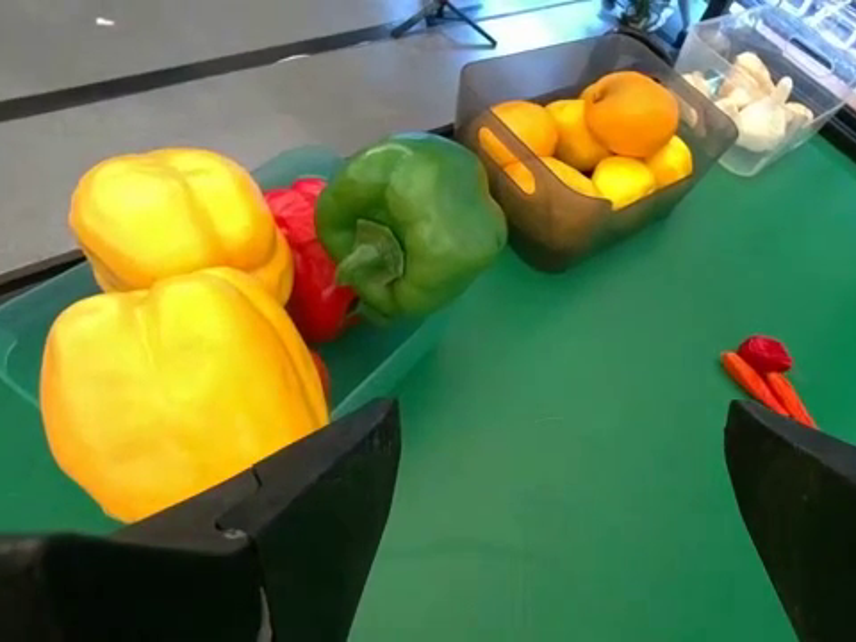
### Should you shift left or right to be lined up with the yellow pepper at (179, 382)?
That's left.

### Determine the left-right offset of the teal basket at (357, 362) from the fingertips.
It comes to 9.7 centimeters to the left.

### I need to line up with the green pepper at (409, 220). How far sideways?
It's 5.1 centimeters to the left.

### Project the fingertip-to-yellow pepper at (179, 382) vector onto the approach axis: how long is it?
It's 5.0 centimeters.

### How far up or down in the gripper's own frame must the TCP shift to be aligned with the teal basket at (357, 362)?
It's 7.4 centimeters down.

